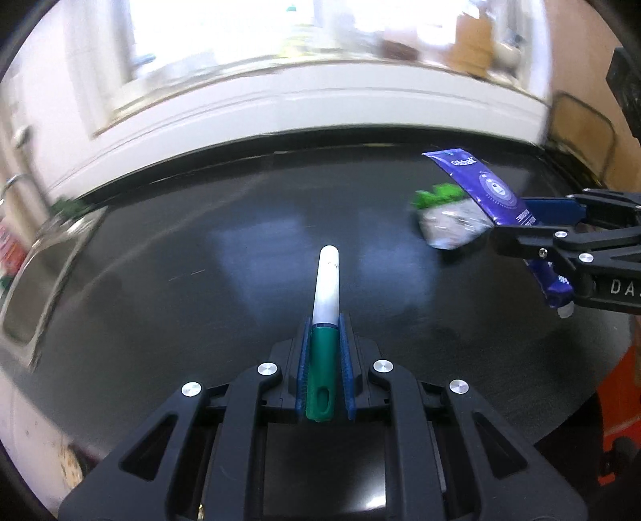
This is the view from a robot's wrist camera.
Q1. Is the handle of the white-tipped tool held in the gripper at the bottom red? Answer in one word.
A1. Green

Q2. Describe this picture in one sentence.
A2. Seen through a wide-angle lens, a black gripper holds a tool over a dark kitchen counter, while another gripper on the right holds a tube, with a sink on the left and a bright window behind.

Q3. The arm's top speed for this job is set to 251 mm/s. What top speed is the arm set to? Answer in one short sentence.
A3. The arm's top speed is set to 251 mm/s.

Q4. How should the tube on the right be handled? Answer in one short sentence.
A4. Grip it gently so that its contents aren't squeezed out.

Q5. Which one is deeper in the image, the point at column 480, row 81 or the glossy black countertop at pixel column 200, row 249?
A5. The point at column 480, row 81 is the farther one.

